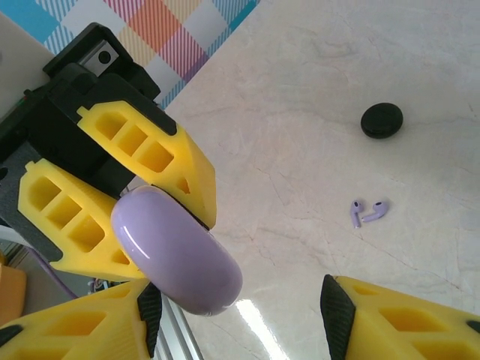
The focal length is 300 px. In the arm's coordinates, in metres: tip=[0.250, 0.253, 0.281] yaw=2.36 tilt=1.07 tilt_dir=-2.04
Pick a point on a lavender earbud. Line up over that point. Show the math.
Lavender earbud: at (380, 208)
Where the gripper would land: (241, 292)
Error right in the picture ≈ 0.036 m
Error up in the picture ≈ 0.124 m
Picture right, in the arm's axes = (cos(yaw), sin(yaw)) = (cos(2.36), sin(2.36)) = (-0.710, 0.704)
Picture up, in the arm's axes = (-sin(yaw), cos(yaw)) = (-0.704, -0.710)
Move = error right * picture right + error up * picture up = 0.036 * (-0.710, 0.704) + 0.124 * (-0.704, -0.710) = (-0.113, -0.063) m
New position = tip + move = (0.250, 0.253) + (-0.113, -0.063) = (0.137, 0.190) m
Length of the move = sqrt((-0.113)^2 + (-0.063)^2) = 0.129 m
Lined up to begin with (within 0.02 m)? 0.129 >= 0.02, so no
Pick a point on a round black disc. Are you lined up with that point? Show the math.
Round black disc: at (382, 120)
Where the gripper would land: (241, 292)
Error right in the picture ≈ 0.066 m
Error up in the picture ≈ 0.233 m
Picture right, in the arm's axes = (cos(yaw), sin(yaw)) = (cos(2.36), sin(2.36)) = (-0.710, 0.704)
Picture up, in the arm's axes = (-sin(yaw), cos(yaw)) = (-0.704, -0.710)
Move = error right * picture right + error up * picture up = 0.066 * (-0.710, 0.704) + 0.233 * (-0.704, -0.710) = (-0.211, -0.119) m
New position = tip + move = (0.250, 0.253) + (-0.211, -0.119) = (0.039, 0.134) m
Length of the move = sqrt((-0.211)^2 + (-0.119)^2) = 0.242 m
Lined up (within 0.02 m)? 0.242 >= 0.02, so no
